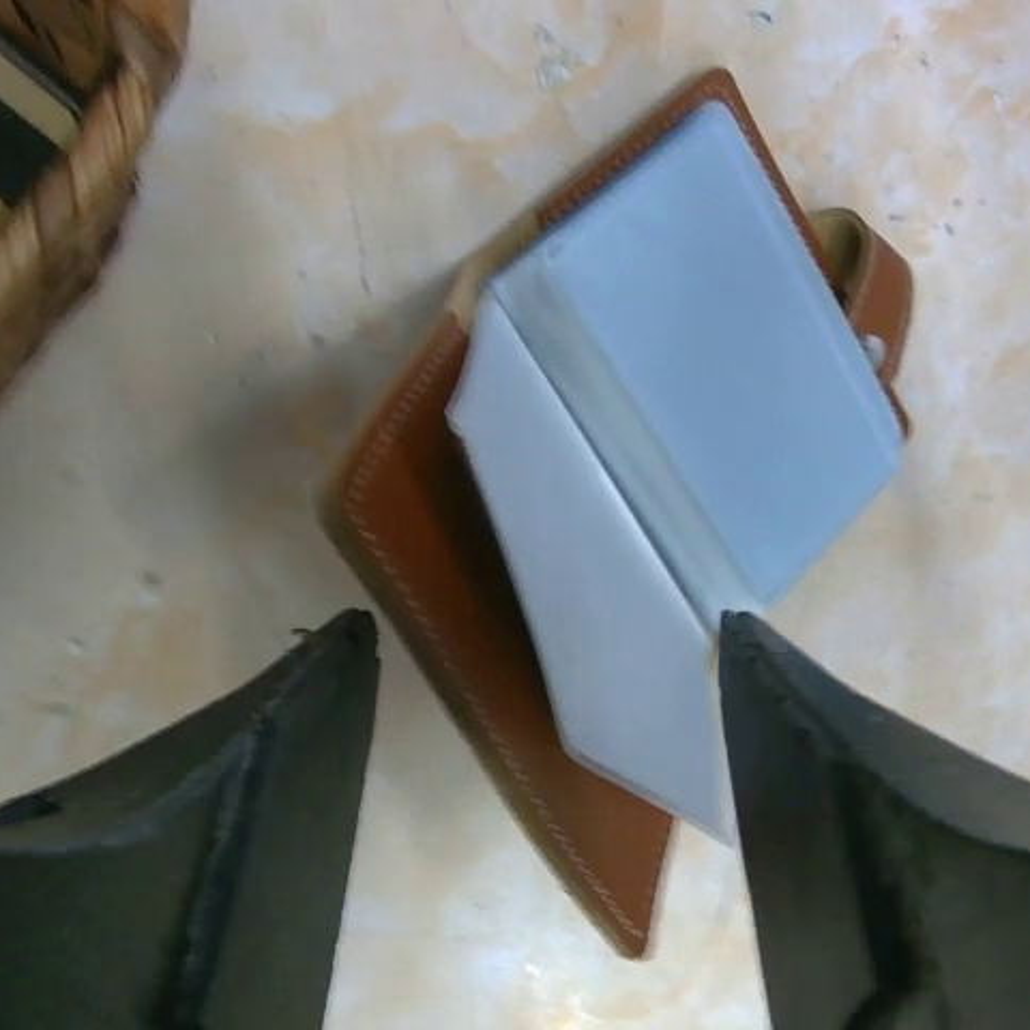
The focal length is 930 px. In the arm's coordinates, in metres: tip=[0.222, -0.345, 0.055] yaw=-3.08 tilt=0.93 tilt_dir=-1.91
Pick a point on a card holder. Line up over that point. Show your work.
Card holder: at (406, 520)
Spot straight below the gripper: (545, 635)
Offset right in the image ≈ -0.027 m
Offset up in the image ≈ 0.020 m
Image right, in the arm's axes = (cos(yaw), sin(yaw)) = (cos(-3.08), sin(-3.08)) = (-0.998, -0.062)
Image up, in the arm's axes = (-sin(yaw), cos(yaw)) = (0.062, -0.998)
Move = offset right × image right + offset up × image up = -0.027 × (-0.998, -0.062) + 0.020 × (0.062, -0.998) = (0.028, -0.018) m
Target = tip + move = (0.222, -0.345) + (0.028, -0.018) = (0.250, -0.363) m
Length of the move = √(0.028² + (-0.018)²) = 0.033 m
Lined up before the move (within 0.02 m)? 0.033 ≥ 0.02, so no
